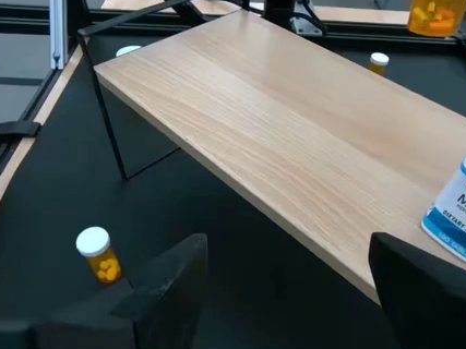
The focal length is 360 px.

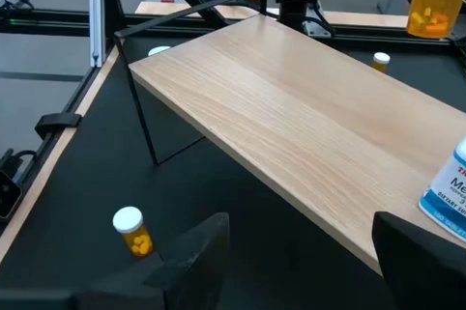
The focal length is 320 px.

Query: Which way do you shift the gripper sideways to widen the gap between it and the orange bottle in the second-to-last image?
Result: left
